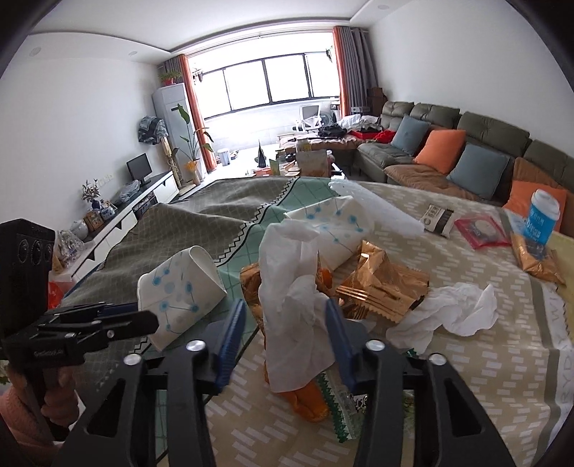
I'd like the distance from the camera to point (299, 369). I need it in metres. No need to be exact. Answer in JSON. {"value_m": 0.11}
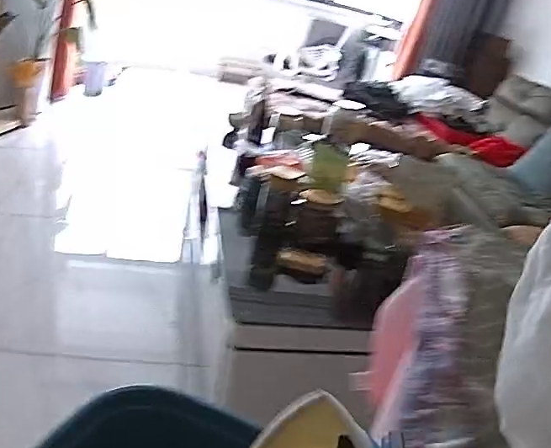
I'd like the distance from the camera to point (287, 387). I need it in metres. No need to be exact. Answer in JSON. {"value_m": 0.92}
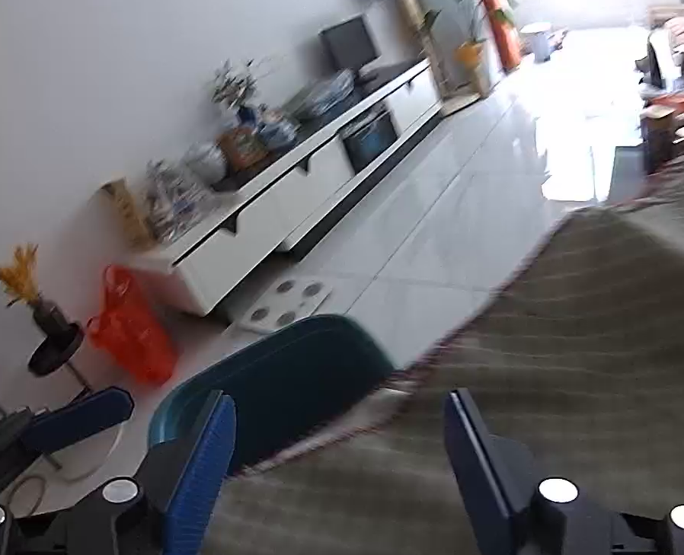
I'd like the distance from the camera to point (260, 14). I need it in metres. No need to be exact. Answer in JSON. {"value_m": 2.11}
